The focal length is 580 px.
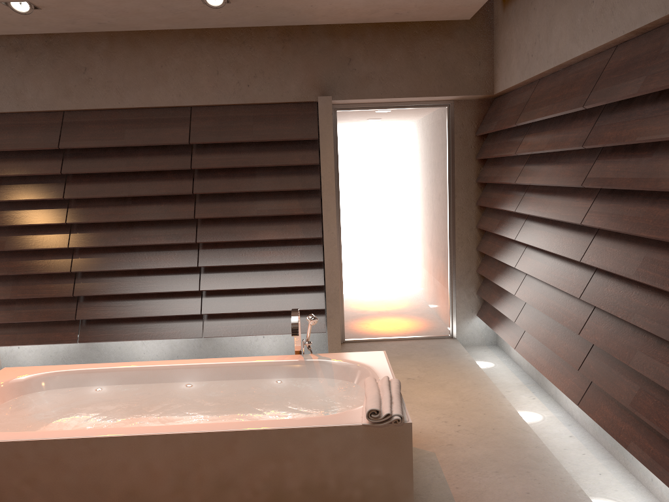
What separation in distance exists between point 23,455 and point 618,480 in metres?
2.62

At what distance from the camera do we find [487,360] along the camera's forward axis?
15.1 feet

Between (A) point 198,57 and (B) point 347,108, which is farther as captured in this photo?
(B) point 347,108

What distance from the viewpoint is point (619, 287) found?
2655 mm

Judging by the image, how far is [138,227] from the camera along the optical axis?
4.53 m

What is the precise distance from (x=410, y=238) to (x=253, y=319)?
1468 millimetres

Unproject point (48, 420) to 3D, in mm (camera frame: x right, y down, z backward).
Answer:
(-1251, 742, -2536)

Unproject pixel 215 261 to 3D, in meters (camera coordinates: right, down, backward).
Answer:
(-0.93, 0.08, -4.52)

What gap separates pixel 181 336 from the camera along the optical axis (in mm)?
4585

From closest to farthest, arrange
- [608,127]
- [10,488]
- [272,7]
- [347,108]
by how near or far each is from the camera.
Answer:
[10,488]
[608,127]
[272,7]
[347,108]

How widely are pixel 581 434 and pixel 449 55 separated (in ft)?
9.26

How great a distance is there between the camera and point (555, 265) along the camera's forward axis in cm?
335

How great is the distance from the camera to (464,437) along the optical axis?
10.3 feet

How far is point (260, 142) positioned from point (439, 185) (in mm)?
1519

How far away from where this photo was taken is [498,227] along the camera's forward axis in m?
4.31

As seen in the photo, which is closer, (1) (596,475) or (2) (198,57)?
(1) (596,475)

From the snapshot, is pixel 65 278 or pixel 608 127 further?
pixel 65 278

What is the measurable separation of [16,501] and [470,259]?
145 inches

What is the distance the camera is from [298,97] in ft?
14.6

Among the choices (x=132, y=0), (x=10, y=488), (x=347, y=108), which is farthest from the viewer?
(x=347, y=108)

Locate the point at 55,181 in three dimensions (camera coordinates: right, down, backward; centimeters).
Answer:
(-215, -54, -447)

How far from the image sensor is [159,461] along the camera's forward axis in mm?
2180

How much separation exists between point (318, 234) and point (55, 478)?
269 cm
